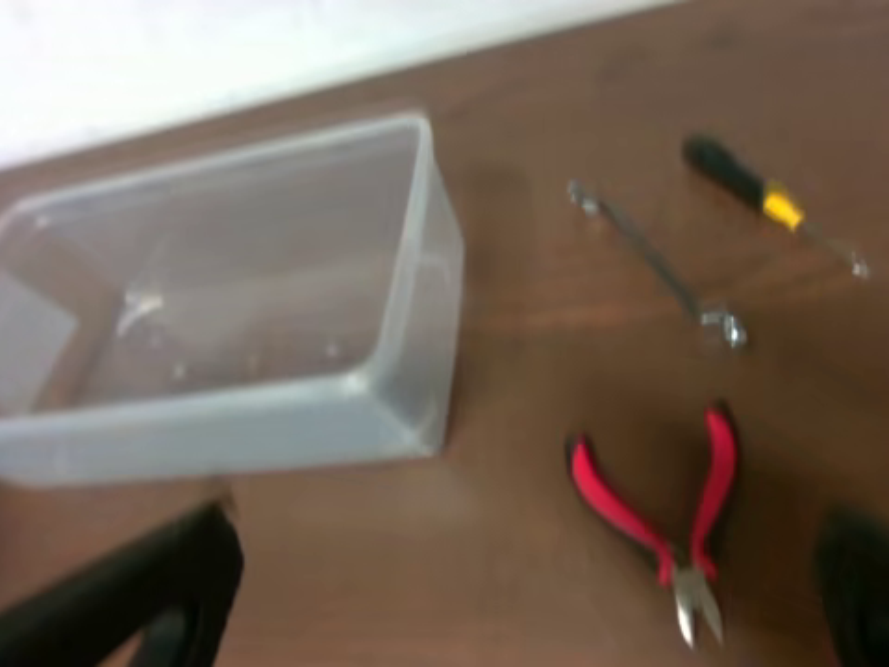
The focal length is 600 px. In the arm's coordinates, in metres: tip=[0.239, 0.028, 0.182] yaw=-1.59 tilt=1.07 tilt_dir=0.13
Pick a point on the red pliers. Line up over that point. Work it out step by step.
Red pliers: pixel (684, 566)
Spot straight below the gripper: below the picture
Offset right in the picture: about 0.023 m
Offset up in the picture: about 0.044 m
Picture right, in the arm's axes = (cos(yaw), sin(yaw)) = (cos(-1.59), sin(-1.59)) = (-0.019, -1.000)
Picture up, in the arm's axes = (-sin(yaw), cos(yaw)) = (1.000, -0.019)
Move = offset right * picture right + offset up * picture up = 0.023 * (-0.019, -1.000) + 0.044 * (1.000, -0.019) = (0.044, -0.024) m
New position = tip + move = (0.239, 0.028) + (0.044, -0.024) = (0.283, 0.004) m
Length of the move = sqrt(0.044^2 + (-0.024)^2) = 0.050 m
Lined up before moving (within 0.02 m)? 0.050 >= 0.02, so no
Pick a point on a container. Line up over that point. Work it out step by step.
Container: pixel (199, 308)
Spot straight below the gripper: below the picture
Offset right in the picture: about -0.300 m
Offset up in the picture: about 0.246 m
Picture right, in the arm's axes = (cos(yaw), sin(yaw)) = (cos(-1.59), sin(-1.59)) = (-0.019, -1.000)
Picture up, in the arm's axes = (-sin(yaw), cos(yaw)) = (1.000, -0.019)
Move = offset right * picture right + offset up * picture up = -0.300 * (-0.019, -1.000) + 0.246 * (1.000, -0.019) = (0.252, 0.295) m
New position = tip + move = (0.239, 0.028) + (0.252, 0.295) = (0.491, 0.323) m
Length of the move = sqrt(0.252^2 + 0.295^2) = 0.388 m
Lined up before moving (within 0.02 m)? 0.388 >= 0.02, so no
